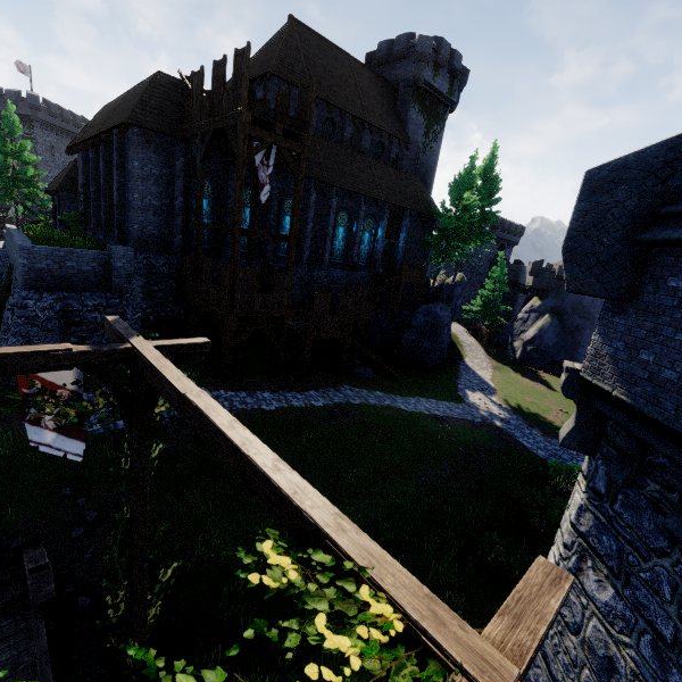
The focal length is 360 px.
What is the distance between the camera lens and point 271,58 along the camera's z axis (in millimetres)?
24948

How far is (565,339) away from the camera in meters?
40.1

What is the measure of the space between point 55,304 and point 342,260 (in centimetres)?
1917

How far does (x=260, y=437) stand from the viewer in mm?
14461

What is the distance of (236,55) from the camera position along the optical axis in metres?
14.1

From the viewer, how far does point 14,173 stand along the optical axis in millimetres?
28212

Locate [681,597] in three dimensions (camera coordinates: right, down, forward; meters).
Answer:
(4.08, 3.08, 4.34)

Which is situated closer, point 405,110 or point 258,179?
point 258,179

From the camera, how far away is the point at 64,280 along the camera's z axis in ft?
55.0

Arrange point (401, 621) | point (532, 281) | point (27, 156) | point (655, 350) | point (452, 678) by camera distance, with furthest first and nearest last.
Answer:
point (532, 281) → point (27, 156) → point (655, 350) → point (401, 621) → point (452, 678)

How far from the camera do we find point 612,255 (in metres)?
5.32

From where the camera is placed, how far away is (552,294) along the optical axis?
43.2 meters

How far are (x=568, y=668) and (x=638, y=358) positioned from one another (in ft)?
17.1

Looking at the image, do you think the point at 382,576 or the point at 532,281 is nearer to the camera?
the point at 382,576

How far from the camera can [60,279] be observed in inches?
656

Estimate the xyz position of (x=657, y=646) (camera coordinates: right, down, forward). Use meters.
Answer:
(3.96, 3.83, 4.52)

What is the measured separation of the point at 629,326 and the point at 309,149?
2486 cm

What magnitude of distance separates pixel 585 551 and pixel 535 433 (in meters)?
20.2

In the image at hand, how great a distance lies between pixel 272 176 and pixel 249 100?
30.5 ft

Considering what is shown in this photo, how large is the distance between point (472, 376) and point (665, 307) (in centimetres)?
3059

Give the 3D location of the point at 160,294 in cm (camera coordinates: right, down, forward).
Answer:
(-979, -247, 1969)

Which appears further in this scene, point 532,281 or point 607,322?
point 532,281

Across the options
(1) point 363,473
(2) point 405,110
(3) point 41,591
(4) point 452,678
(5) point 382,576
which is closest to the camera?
(4) point 452,678
